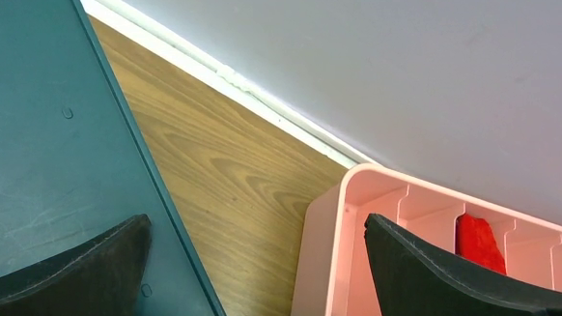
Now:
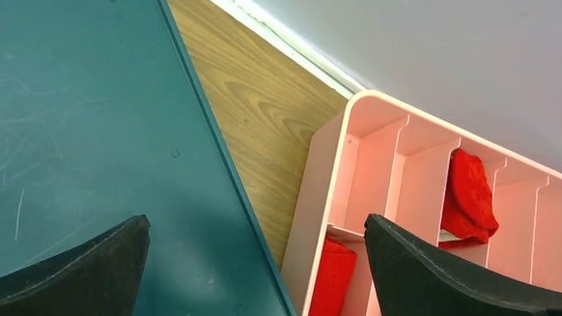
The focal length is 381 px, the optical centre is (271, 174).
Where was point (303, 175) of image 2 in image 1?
[300, 252]
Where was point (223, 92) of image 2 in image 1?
[208, 170]
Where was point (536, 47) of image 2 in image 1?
[536, 110]
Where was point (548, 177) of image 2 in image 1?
[561, 235]
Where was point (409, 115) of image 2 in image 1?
[409, 185]
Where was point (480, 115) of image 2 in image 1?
[481, 174]
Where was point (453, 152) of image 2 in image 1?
[458, 218]
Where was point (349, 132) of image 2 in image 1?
[346, 202]
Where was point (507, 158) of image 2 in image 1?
[516, 220]
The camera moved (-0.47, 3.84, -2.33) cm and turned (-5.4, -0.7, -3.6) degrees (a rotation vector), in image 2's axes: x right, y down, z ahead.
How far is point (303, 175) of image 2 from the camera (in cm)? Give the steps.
In image 1: (300, 252)
Lens distortion: small
Corrected for the turn = (300, 252) rotated by (5.4, 0.7, 3.6) degrees = (300, 217)
Parallax in y = 217 - 175 = 42 px
Pixels from centre = 217 - 174 = 43 px
Depth = (focal length * move down - pixels from centre * move ahead) / parallax = (381 * 3.84 - 43 * (-2.33)) / 42 = (1463.04 - (-100.19)) / 42 = 1563.23 / 42 = 37.2 cm
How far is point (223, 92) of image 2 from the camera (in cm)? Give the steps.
In image 1: (208, 170)
Lens distortion: small
Corrected for the turn = (208, 170) rotated by (5.4, 0.7, 3.6) degrees = (214, 130)
Parallax in y = 130 - 92 = 38 px
Pixels from centre = 130 - 174 = -44 px
Depth = (focal length * move down - pixels from centre * move ahead) / parallax = (381 * 3.84 - (-44) * (-2.33)) / 38 = (1463.04 - 102.52) / 38 = 1360.52 / 38 = 35.8 cm
